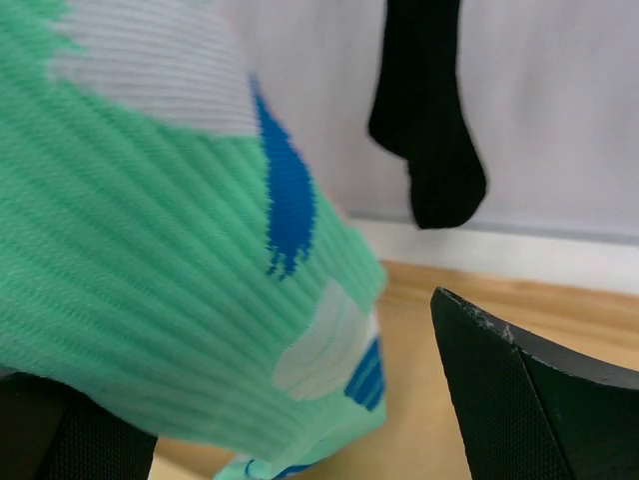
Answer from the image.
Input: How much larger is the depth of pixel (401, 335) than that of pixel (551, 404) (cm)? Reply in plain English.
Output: Roughly 28.1 cm.
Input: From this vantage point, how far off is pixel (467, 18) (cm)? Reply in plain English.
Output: Pixel (467, 18) sits about 34.3 cm away.
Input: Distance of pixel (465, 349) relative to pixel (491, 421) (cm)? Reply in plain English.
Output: Just about 2.2 cm.
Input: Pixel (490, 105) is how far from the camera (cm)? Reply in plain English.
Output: Maybe 38.3 cm.
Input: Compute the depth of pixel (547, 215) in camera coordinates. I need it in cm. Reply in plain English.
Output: 43.2 cm.
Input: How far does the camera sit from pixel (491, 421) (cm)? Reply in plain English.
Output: It's about 10.0 cm away.
